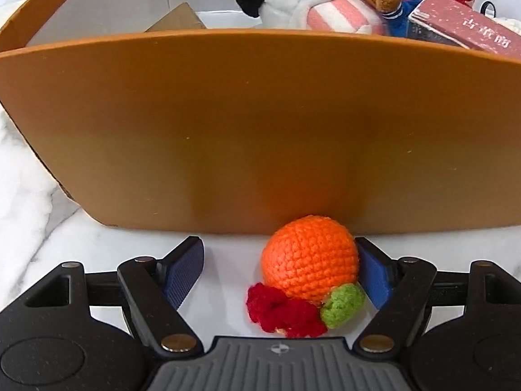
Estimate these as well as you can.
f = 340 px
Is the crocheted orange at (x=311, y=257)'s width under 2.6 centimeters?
no
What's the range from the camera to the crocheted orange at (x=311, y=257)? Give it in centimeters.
12.3
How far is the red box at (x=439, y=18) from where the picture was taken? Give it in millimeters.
104
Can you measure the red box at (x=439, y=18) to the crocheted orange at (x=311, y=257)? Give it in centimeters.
10.1
